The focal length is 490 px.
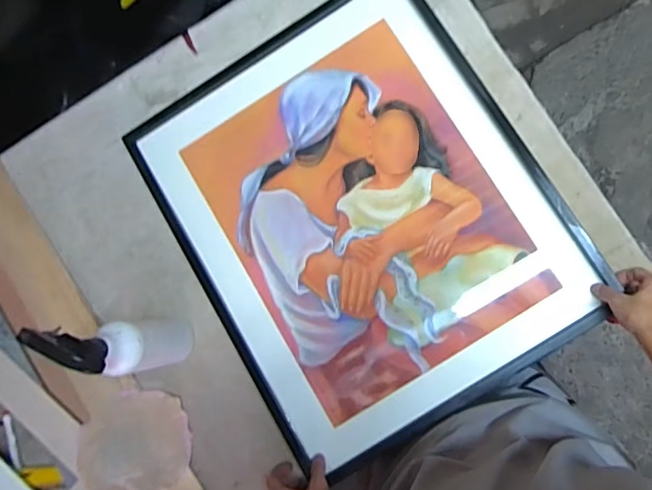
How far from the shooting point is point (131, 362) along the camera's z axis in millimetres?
638

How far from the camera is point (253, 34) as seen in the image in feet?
2.629

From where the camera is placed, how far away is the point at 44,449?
808 millimetres

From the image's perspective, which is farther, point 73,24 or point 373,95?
point 73,24

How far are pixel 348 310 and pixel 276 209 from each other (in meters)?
0.191

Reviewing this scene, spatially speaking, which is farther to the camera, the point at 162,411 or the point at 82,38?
the point at 82,38

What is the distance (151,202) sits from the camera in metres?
0.802

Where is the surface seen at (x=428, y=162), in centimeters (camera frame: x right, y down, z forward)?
(15.6, -12.5, 73.0)

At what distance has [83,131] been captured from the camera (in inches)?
33.56

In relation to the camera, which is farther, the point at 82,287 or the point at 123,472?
the point at 82,287

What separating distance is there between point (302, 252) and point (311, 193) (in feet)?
0.301

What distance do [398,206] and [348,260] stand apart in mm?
111

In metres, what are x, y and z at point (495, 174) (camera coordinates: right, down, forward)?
(0.255, -0.106, 0.711)

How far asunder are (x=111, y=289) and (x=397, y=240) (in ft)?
1.513

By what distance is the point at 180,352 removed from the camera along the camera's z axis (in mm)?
782

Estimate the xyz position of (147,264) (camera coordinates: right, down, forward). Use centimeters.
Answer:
(-27.7, 3.1, 81.8)

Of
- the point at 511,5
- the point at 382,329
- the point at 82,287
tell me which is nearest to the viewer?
the point at 382,329

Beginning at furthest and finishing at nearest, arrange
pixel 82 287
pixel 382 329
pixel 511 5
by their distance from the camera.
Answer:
pixel 511 5 → pixel 82 287 → pixel 382 329

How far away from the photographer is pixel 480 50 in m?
0.717

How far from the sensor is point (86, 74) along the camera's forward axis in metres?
1.571

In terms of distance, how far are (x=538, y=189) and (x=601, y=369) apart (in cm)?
90.2

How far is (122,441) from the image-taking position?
76.1cm

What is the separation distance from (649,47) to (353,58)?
3.759 ft
